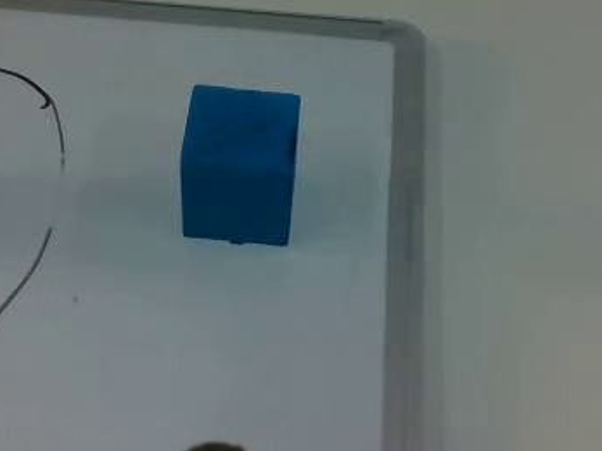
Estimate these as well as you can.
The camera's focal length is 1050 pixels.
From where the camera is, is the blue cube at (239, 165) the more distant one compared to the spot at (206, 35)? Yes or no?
no
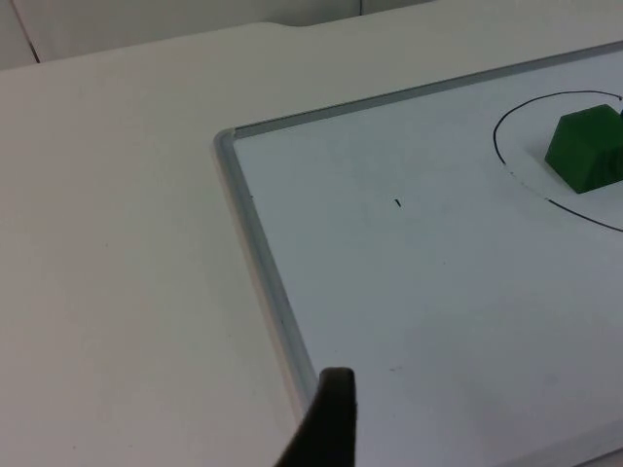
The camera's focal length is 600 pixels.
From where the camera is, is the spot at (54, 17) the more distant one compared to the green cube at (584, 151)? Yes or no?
yes
